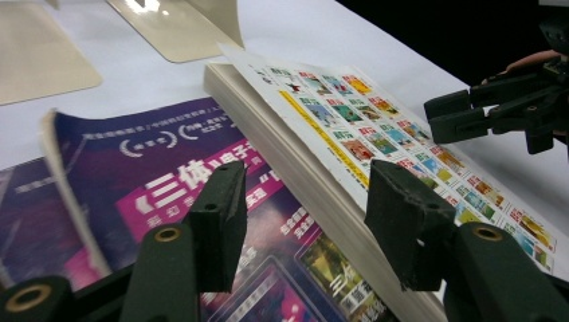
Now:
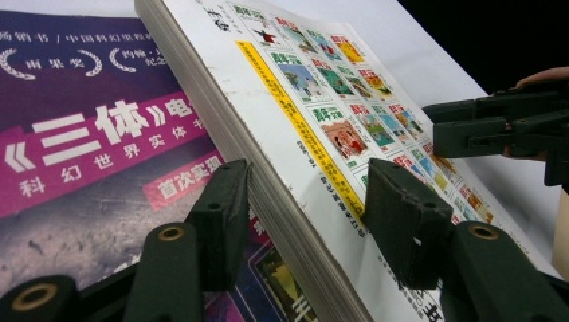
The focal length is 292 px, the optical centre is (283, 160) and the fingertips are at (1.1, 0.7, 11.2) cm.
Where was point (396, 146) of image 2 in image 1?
[399, 153]
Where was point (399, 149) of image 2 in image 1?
[402, 155]
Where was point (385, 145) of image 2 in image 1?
[390, 153]
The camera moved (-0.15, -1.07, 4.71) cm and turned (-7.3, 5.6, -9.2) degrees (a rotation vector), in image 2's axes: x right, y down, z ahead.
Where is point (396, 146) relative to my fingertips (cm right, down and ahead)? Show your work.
Same point in image 1: (399, 153)
Lens distortion: small
With the camera's turn undone = (399, 153) rotated by (7.3, -5.6, 9.2) degrees = (370, 132)
Parallax in x = 370 − 396 = -26 px
Pixels from centre = 370 − 283 = 87 px
Depth = (focal length × move right − pixels from centre × move ahead) ÷ parallax = (292 × (-0.15) − 87 × 4.71) ÷ (-26) = (-43.8 − 409.77) ÷ (-26) = -453.57 ÷ (-26) = 17.4 cm
Right of the camera = (x − centre x) × depth ÷ focal length = (396 − 283) × 17.4 ÷ 292 = 6.7 cm
Down from the camera = (y − centre y) × depth ÷ focal length = (146 − 160) × 17.4 ÷ 292 = -0.8 cm
Offset = (right, down, depth) − fingertips = (6.7, -0.8, 17.4) − (1.1, 0.7, 11.2) = (5.6, -1.5, 6.2) cm
Is that point where the fingertips would close? no
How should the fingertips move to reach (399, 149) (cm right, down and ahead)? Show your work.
Same point in image 1: (402, 155)
Lens distortion: small
With the camera's turn undone = (402, 155) rotated by (7.3, -5.6, 9.2) degrees = (373, 135)
Parallax in x = 373 − 399 = -26 px
Pixels from centre = 373 − 283 = 90 px
Depth = (focal length × move right − pixels from centre × move ahead) ÷ parallax = (292 × (-0.15) − 90 × 4.71) ÷ (-26) = (-43.8 − 423.9) ÷ (-26) = -467.7 ÷ (-26) = 18.0 cm
Right of the camera = (x − centre x) × depth ÷ focal length = (399 − 283) × 18.0 ÷ 292 = 7.2 cm
Down from the camera = (y − centre y) × depth ÷ focal length = (149 − 160) × 18.0 ÷ 292 = -0.7 cm
Offset = (right, down, depth) − fingertips = (7.2, -0.7, 18.0) − (1.1, 0.7, 11.2) = (6.1, -1.4, 6.8) cm
Is that point where the fingertips would close? no
